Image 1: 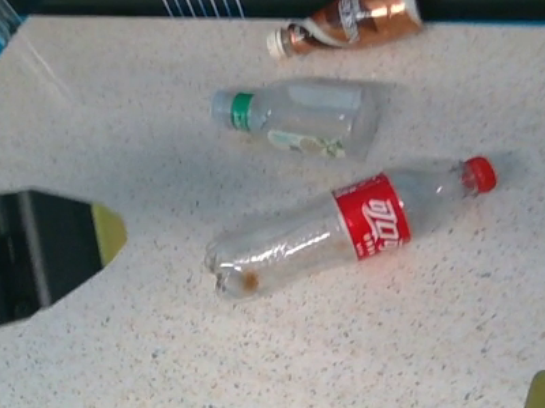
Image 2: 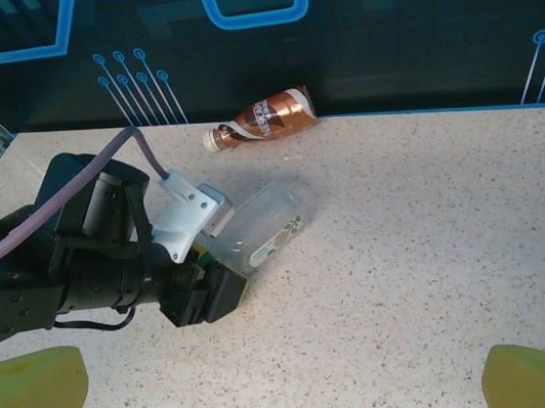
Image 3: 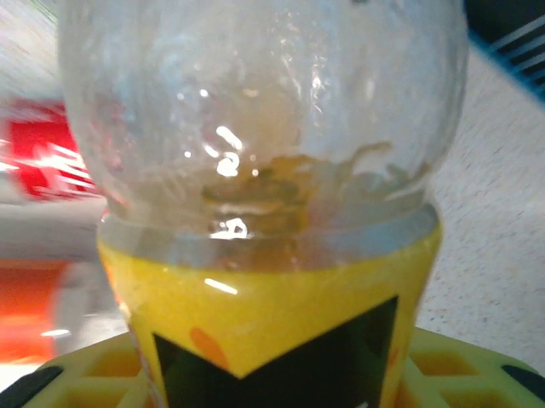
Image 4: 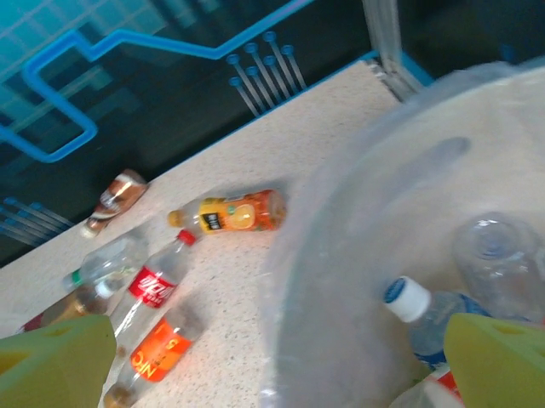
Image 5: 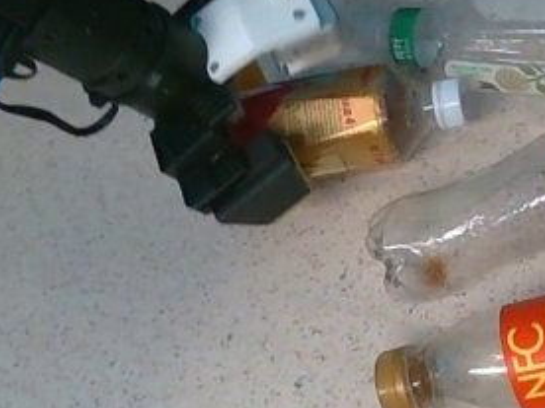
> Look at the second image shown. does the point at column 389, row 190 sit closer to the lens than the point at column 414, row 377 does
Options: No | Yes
No
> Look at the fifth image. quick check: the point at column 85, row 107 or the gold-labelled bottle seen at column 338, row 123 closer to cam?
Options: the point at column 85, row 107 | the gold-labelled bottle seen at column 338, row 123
the gold-labelled bottle seen at column 338, row 123
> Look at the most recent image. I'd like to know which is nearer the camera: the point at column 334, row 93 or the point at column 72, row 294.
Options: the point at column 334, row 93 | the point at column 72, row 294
the point at column 334, row 93
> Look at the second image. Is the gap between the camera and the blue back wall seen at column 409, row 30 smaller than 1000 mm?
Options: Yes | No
Yes
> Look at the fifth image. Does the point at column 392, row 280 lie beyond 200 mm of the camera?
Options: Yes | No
Yes
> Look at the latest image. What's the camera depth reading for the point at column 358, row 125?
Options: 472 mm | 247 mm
472 mm
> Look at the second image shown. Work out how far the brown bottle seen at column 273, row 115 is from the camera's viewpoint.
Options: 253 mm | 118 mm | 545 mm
545 mm
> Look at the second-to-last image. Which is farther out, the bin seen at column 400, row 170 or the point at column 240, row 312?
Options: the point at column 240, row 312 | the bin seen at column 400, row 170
the point at column 240, row 312
